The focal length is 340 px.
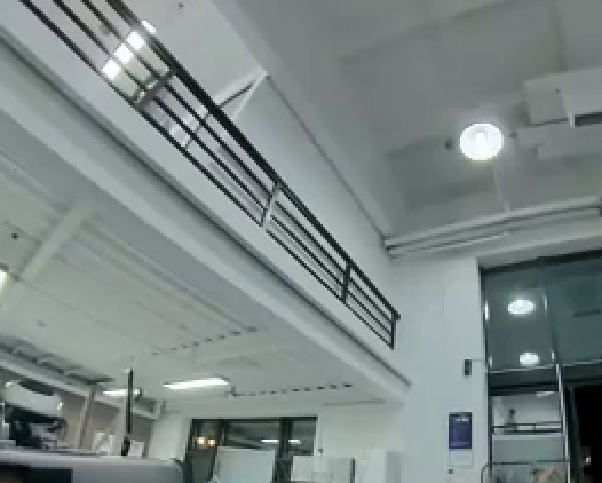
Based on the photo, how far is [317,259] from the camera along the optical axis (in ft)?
12.428

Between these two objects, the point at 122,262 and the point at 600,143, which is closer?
the point at 122,262

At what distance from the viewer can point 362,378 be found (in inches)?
137.55

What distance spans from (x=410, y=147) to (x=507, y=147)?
1.457m

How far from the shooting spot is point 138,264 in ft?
9.561

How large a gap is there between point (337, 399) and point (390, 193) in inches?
135.31

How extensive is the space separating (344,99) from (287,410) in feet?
15.350

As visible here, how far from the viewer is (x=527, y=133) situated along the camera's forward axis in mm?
3895

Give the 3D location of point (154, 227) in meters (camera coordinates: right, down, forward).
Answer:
(-0.887, -0.108, 2.186)

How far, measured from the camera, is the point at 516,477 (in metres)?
2.679

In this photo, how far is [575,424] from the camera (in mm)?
2735

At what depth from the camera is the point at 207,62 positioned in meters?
4.374

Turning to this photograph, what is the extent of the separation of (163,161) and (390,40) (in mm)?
3480

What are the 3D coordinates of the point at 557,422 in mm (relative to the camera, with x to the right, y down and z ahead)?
(3001, 2017, 2911)

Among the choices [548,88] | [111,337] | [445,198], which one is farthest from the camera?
[445,198]

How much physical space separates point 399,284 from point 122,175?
421.9cm

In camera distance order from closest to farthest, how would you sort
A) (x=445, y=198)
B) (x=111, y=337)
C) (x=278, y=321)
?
(x=278, y=321) → (x=111, y=337) → (x=445, y=198)

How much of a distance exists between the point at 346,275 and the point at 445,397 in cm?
198.6

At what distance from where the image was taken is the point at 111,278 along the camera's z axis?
10.299ft

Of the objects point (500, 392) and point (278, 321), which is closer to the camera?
point (278, 321)

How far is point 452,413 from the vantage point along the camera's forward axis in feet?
11.560

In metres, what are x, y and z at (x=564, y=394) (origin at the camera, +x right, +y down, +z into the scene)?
(3.136, 1.702, 3.034)

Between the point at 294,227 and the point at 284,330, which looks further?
the point at 294,227
